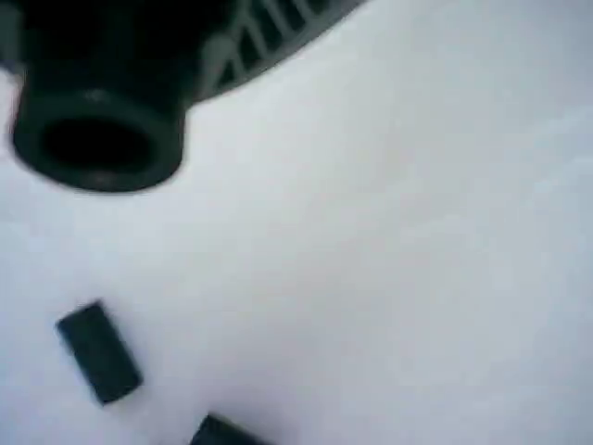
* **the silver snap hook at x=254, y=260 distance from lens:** Not visible
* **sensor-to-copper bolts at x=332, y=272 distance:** No copper bolts in this image
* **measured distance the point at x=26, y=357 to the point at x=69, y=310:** 3.8 centimeters
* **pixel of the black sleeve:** x=100, y=353
